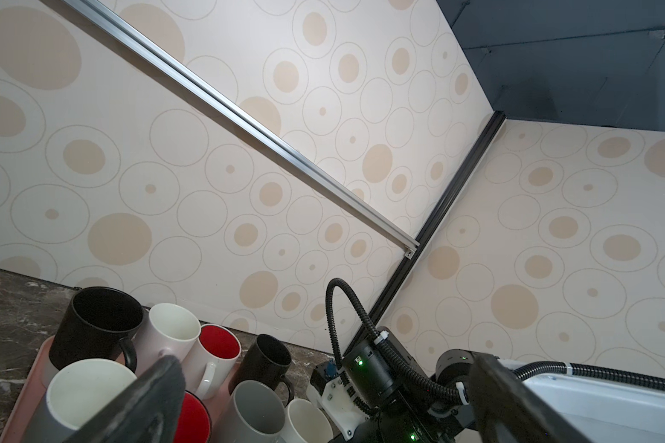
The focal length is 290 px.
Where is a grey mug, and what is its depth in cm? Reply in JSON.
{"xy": [238, 440], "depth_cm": 33.9}
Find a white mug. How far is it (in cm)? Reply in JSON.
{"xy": [209, 362], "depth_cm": 45.6}
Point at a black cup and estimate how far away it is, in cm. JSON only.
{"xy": [104, 331], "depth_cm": 34.8}
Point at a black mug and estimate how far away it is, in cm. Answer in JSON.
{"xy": [266, 362], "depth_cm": 51.0}
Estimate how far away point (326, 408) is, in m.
0.386
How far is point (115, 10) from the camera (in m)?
0.461
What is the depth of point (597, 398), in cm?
25.8
